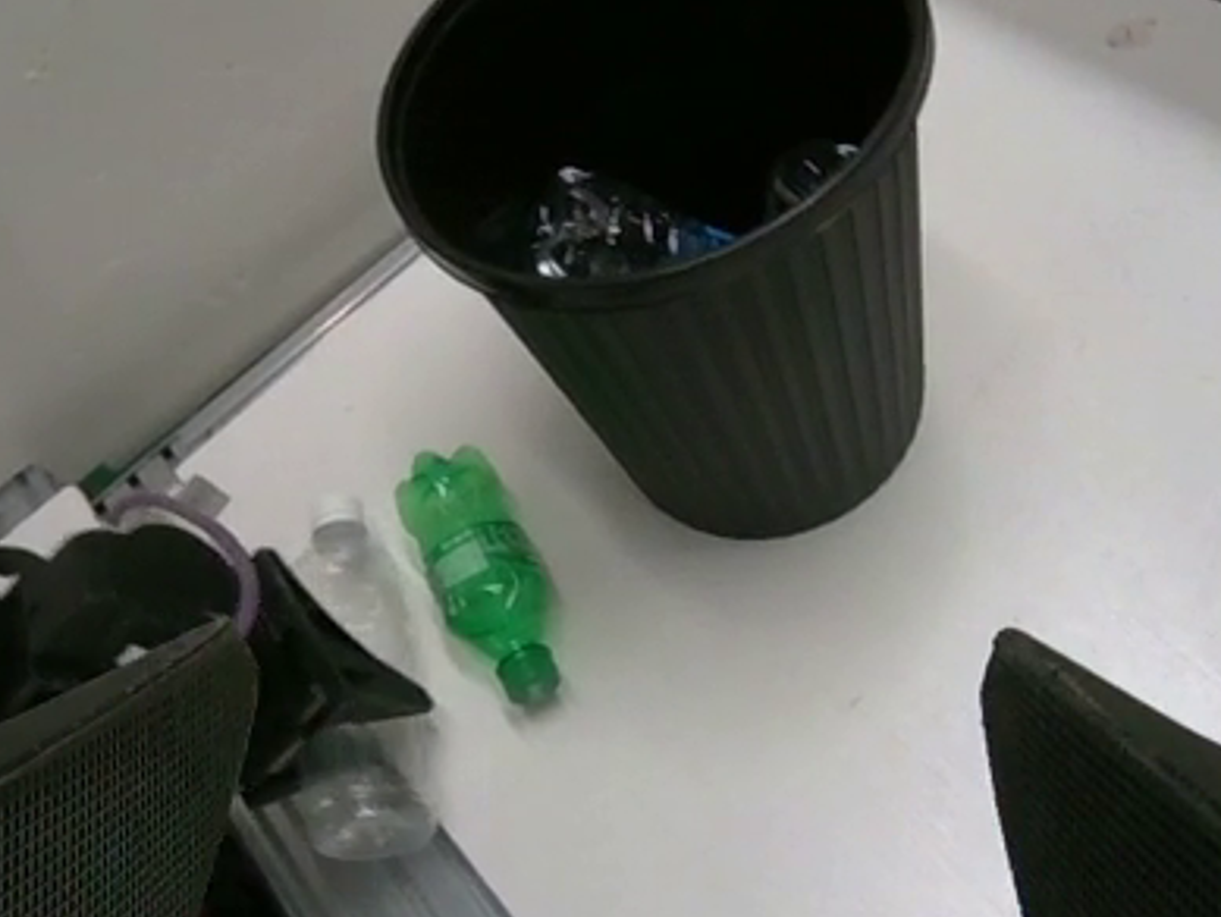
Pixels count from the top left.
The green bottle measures 5.8 cm across.
